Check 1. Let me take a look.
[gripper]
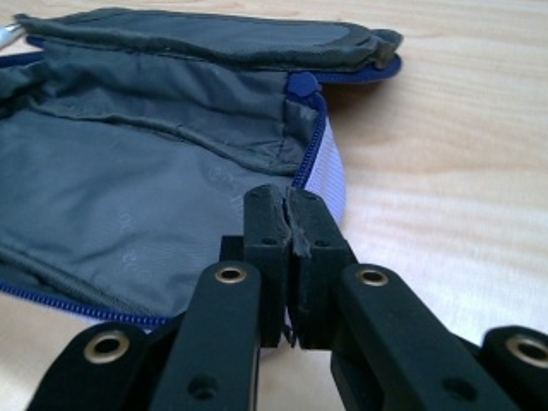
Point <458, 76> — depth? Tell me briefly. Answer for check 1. Roughly 21.2 cm from the viewpoint.
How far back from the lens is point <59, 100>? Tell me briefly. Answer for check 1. 21.6 cm, roughly.
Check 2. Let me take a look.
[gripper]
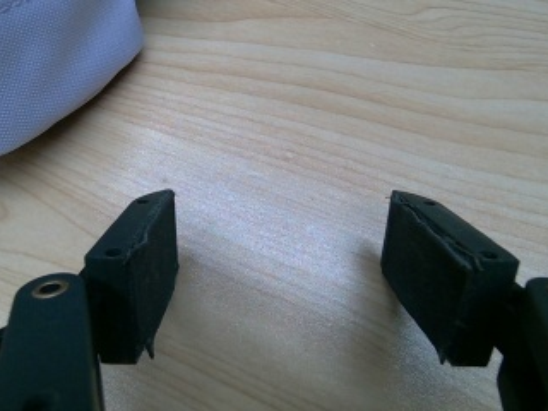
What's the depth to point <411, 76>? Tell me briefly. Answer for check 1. 21.5 cm.
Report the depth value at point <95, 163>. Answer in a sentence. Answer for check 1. It's 18.3 cm away.
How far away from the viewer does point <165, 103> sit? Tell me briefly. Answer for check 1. Roughly 19.6 cm.
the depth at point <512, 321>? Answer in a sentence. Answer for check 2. Its depth is about 6.6 cm.
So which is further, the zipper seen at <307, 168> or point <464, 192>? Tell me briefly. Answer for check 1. Point <464, 192>, I'd say.
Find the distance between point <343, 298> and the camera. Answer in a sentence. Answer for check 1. Its depth is about 7.1 cm.
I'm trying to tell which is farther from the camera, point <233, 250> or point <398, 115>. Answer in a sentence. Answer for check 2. Point <398, 115> lies farther out.
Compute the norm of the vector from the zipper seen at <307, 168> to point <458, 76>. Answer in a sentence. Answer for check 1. My estimate is 14.6 cm.
